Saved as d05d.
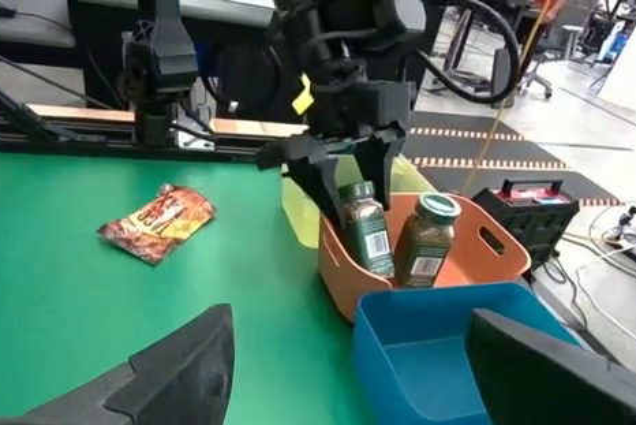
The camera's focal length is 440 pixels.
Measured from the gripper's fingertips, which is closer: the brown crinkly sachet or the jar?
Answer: the jar
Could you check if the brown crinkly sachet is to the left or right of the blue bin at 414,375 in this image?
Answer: left
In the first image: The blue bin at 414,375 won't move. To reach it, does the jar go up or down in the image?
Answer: down
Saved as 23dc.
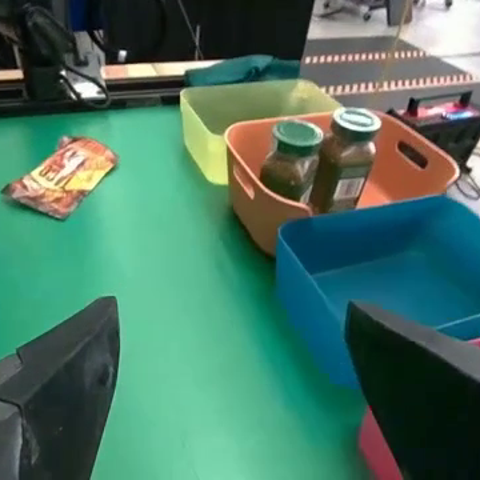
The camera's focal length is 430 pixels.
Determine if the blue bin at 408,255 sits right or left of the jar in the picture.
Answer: right
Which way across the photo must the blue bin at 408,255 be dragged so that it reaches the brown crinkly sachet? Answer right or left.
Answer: left
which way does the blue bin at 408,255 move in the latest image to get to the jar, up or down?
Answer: up
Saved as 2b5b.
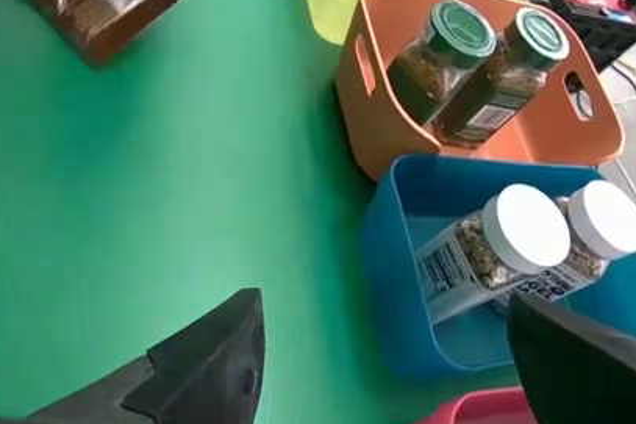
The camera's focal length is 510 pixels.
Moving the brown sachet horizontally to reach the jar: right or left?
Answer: right
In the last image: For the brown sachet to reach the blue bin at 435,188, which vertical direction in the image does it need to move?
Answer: down
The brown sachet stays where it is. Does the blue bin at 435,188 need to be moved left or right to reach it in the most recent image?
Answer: left
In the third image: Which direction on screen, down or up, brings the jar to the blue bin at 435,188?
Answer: down
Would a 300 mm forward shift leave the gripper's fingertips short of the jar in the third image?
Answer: no
